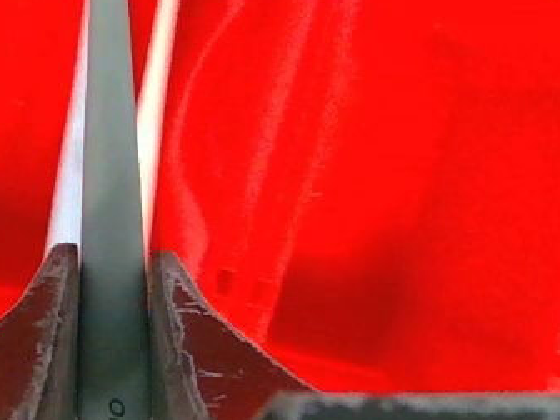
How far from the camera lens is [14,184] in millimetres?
233

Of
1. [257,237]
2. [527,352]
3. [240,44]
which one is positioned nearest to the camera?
[257,237]

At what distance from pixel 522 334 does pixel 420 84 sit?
0.105 m

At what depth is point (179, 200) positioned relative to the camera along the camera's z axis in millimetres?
221

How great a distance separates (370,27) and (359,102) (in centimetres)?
3.0

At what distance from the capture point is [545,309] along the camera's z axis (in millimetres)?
264

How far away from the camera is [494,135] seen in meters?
0.303

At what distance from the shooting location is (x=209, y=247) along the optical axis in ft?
0.665

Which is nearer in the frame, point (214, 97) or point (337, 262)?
point (214, 97)

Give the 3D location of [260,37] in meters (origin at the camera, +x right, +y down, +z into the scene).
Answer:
(-0.006, -0.050, 0.208)

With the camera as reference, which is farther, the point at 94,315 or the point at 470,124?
the point at 470,124

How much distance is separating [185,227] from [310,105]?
0.170 feet

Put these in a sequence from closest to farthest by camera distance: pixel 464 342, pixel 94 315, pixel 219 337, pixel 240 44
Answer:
pixel 219 337 < pixel 94 315 < pixel 240 44 < pixel 464 342

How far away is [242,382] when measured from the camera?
8.1 cm

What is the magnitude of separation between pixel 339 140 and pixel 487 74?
0.223ft

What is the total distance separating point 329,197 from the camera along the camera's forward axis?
0.974ft

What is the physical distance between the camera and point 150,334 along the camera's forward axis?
0.389 feet

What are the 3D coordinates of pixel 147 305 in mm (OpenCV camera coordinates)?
(-23, 17, 124)

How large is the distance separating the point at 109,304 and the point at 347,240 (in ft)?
0.617

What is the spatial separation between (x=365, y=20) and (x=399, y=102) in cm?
3.6

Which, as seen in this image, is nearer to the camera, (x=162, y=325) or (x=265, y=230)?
(x=162, y=325)

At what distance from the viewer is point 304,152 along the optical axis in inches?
7.81

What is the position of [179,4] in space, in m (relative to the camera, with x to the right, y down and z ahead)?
(-0.035, -0.071, 0.245)
